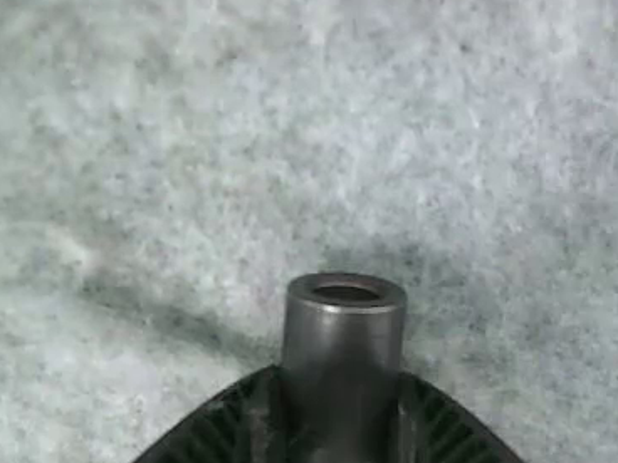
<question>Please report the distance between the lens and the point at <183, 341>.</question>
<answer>Approx. 12.8 cm.</answer>
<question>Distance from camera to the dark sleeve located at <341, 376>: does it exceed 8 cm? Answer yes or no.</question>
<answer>Yes.</answer>
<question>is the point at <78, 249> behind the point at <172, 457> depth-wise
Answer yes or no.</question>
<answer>Yes.</answer>
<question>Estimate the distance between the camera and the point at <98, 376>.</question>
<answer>Approx. 12.9 cm.</answer>
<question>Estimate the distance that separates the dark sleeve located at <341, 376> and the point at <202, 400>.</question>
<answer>Approx. 3.0 cm.</answer>
